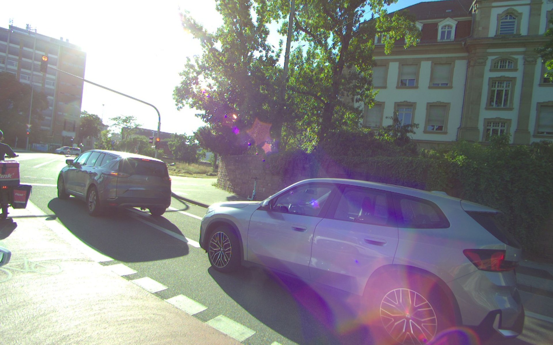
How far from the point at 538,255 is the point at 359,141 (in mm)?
6388

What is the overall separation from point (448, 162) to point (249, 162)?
10152 mm

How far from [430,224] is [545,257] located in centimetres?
731

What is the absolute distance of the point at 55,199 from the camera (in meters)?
8.98

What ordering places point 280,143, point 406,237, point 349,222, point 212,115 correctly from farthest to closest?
point 212,115 > point 280,143 > point 349,222 > point 406,237

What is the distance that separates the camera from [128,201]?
695 centimetres

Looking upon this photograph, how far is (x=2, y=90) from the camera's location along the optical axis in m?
76.1

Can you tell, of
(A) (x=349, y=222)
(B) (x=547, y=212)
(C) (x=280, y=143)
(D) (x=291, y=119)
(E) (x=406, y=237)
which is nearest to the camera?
(E) (x=406, y=237)

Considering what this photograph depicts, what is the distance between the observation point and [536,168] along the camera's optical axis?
7.64 metres

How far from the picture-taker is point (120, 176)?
6890mm

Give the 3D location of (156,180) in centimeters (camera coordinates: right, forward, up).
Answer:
(-317, 743, -1)

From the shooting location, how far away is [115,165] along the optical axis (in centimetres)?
700

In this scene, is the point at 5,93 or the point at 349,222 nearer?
the point at 349,222

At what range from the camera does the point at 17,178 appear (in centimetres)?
558

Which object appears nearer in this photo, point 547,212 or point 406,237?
point 406,237

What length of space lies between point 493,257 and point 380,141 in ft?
37.7

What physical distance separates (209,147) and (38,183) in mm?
10390

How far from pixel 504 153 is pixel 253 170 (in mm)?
10955

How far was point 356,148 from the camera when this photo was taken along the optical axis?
11.4 m

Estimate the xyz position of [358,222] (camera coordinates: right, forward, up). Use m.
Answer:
(0.94, 3.31, -0.48)

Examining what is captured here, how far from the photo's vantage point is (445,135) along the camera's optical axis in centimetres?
2775

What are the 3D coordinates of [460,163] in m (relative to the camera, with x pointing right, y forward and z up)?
(5.53, 8.62, 0.49)

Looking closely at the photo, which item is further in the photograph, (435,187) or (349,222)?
(435,187)
